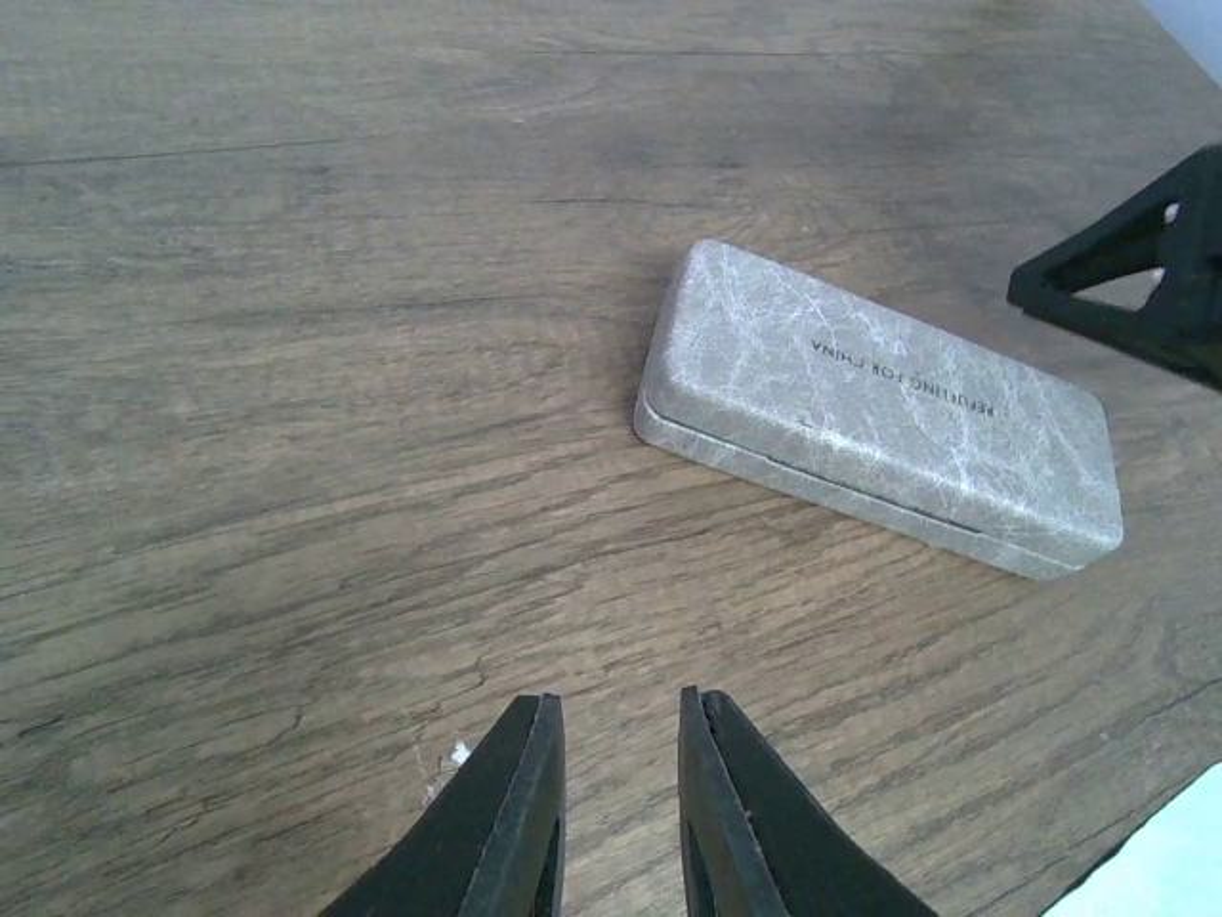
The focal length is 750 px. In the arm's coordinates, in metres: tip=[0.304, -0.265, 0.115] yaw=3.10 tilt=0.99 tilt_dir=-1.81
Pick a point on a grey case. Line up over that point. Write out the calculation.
Grey case: at (879, 407)
Going straight down, the gripper lands at: (500, 815)
Error right in the image ≈ 0.104 m
Error up in the image ≈ 0.114 m
Image right, in the arm's axes = (cos(yaw), sin(yaw)) = (cos(3.10), sin(3.10)) = (-0.999, 0.042)
Image up, in the arm's axes = (-sin(yaw), cos(yaw)) = (-0.042, -0.999)
Move = error right · image right + error up · image up = 0.104 · (-0.999, 0.042) + 0.114 · (-0.042, -0.999) = (-0.109, -0.110) m
Target = tip + move = (0.304, -0.265) + (-0.109, -0.110) = (0.195, -0.375) m
Distance to move = √((-0.109)² + (-0.110)²) = 0.155 m
Lined up before the move (within 0.02 m)? 0.155 ≥ 0.02, so no
